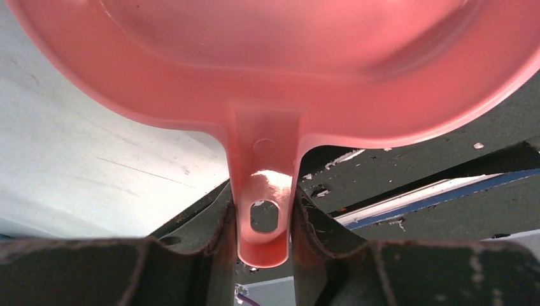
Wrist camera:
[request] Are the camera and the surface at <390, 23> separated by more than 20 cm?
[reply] nope
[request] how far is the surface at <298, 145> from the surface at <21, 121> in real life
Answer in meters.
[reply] 0.173 m or so.
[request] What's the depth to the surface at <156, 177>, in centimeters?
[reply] Somewhere near 18.9 cm.
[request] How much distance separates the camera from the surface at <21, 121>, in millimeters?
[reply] The depth is 162 mm.
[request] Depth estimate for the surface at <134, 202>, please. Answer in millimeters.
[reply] I'd estimate 225 mm.
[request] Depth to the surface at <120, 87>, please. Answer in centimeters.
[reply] Close to 9.0 cm.
